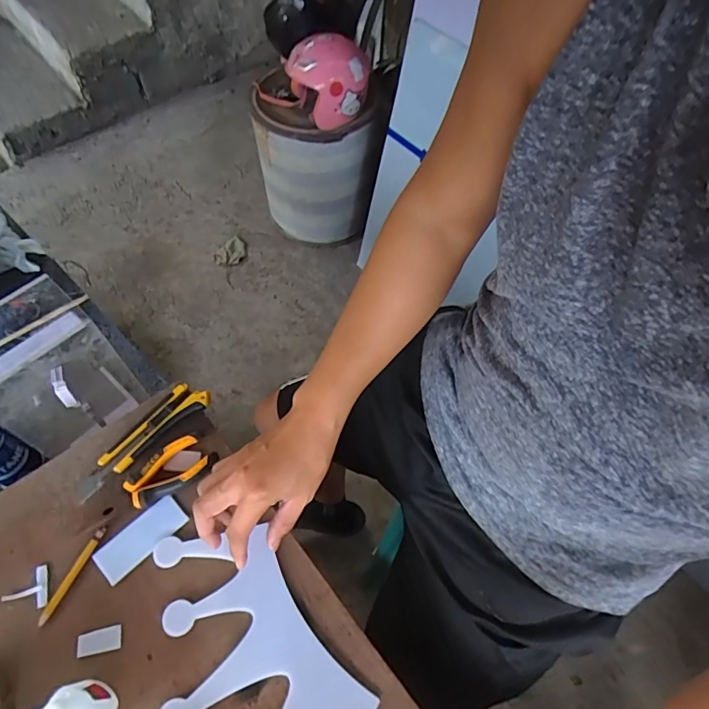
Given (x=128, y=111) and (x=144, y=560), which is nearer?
(x=144, y=560)

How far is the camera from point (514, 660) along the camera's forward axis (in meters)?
0.488

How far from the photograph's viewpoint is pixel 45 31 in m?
1.695

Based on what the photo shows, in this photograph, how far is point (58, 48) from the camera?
5.807 ft

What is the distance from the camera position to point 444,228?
0.443 metres

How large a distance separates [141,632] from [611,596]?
0.448 meters

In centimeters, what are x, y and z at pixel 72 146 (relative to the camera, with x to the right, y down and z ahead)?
(-112.4, -82.8, 195.5)

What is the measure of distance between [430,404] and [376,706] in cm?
28.7

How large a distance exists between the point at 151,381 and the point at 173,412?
0.960 ft

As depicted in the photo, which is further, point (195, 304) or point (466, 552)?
point (195, 304)

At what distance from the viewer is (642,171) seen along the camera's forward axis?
255mm

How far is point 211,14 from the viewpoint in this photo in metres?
2.071

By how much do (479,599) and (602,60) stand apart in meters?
0.460

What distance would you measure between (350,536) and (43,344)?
0.835 metres

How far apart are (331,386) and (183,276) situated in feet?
4.413

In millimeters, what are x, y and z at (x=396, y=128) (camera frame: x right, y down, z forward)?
(118, -632, 1370)

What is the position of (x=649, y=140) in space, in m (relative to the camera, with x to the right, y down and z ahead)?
(0.148, -0.107, 0.246)

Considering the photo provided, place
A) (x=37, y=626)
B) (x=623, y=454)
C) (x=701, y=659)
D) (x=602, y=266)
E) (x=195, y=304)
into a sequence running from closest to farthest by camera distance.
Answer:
1. (x=602, y=266)
2. (x=623, y=454)
3. (x=37, y=626)
4. (x=701, y=659)
5. (x=195, y=304)

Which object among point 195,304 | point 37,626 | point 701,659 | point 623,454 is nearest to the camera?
point 623,454

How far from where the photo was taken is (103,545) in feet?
1.659

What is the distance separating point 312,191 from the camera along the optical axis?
1567 mm

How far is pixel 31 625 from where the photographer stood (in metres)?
0.470

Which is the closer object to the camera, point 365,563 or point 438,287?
point 438,287
